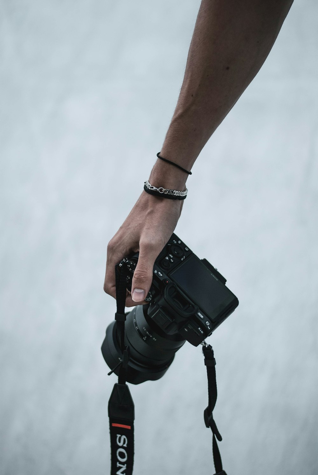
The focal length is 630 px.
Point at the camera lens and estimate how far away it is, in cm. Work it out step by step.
Location: (141, 347)
Edge pixels: (107, 328), (171, 363)
Apparent span = √((171 − 107)² + (363 − 328)²) = 73 px
True span ≈ 10.1 cm
Distance from the camera = focal length × true span ÷ apparent span = 630 × 10.1 ÷ 73 = 87.2 cm
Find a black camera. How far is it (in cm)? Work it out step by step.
Location: (170, 312)
Edge pixels: (117, 375), (207, 260)
Apparent span = √((207 − 117)² + (375 − 260)²) = 146 px
True span ≈ 19.0 cm
Distance from the camera = focal length × true span ÷ apparent span = 630 × 19.0 ÷ 146 = 82.0 cm
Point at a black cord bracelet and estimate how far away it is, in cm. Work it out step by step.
Location: (173, 164)
Edge pixels: (157, 154), (191, 174)
Apparent span = √((191 − 157)² + (174 − 154)²) = 39 px
True span ≈ 5.1 cm
Distance from the camera = focal length × true span ÷ apparent span = 630 × 5.1 ÷ 39 = 82.4 cm
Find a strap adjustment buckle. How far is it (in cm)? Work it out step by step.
Location: (211, 423)
Edge pixels: (204, 409), (220, 441)
Apparent span = √((220 − 204)² + (441 − 409)²) = 36 px
True span ≈ 4.5 cm
Distance from the camera = focal length × true span ÷ apparent span = 630 × 4.5 ÷ 36 = 78.8 cm
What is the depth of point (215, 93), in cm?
75.1
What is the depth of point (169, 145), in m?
0.78
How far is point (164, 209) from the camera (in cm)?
78.9
